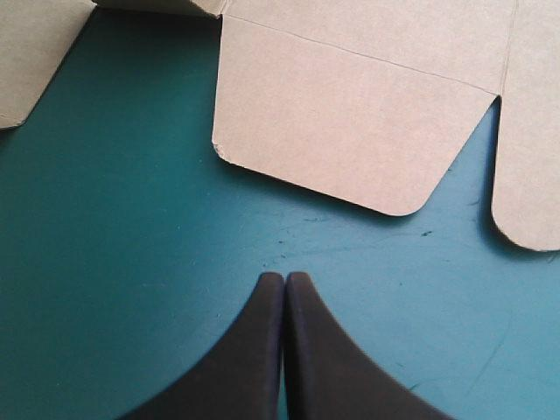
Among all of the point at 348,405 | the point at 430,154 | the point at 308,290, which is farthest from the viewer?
the point at 430,154

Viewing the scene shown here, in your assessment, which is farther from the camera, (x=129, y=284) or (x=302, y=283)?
(x=129, y=284)

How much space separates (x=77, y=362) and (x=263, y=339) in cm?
17.5

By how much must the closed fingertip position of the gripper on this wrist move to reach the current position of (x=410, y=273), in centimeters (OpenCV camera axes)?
(6.4, 1.0, 9.4)

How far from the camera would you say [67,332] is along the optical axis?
0.223 meters

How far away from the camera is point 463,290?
211mm

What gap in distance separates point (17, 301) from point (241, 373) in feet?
0.684

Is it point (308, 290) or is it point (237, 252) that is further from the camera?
point (237, 252)

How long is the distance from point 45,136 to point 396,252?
0.217 m

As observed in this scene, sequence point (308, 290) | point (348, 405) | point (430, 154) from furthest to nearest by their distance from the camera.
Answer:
point (430, 154)
point (308, 290)
point (348, 405)

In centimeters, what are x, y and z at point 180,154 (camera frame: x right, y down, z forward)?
(-5.8, -2.1, 25.5)

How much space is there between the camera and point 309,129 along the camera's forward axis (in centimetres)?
23.6

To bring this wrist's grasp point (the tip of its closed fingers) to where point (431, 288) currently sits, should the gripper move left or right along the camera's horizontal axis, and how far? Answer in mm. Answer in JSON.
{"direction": "right", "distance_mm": 73}

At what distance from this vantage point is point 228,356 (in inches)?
3.05

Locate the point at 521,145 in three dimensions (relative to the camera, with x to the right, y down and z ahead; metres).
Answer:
(0.122, -0.022, 0.219)

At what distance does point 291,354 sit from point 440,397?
13.9 cm

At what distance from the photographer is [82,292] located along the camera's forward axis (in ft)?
0.757

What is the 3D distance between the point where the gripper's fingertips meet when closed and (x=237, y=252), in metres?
0.113

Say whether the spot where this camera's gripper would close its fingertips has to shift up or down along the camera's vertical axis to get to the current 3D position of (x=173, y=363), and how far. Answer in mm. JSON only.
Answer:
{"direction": "down", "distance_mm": 54}

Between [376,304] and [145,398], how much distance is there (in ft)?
0.395

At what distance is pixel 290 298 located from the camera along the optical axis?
0.101 metres

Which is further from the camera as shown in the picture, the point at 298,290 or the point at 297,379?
the point at 298,290

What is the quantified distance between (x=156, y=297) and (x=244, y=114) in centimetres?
11.0

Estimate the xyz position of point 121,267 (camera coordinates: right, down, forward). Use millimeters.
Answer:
(-85, 42, 235)

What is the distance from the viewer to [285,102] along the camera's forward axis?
242mm

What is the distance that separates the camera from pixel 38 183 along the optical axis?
0.838ft

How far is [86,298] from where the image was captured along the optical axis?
0.229 meters
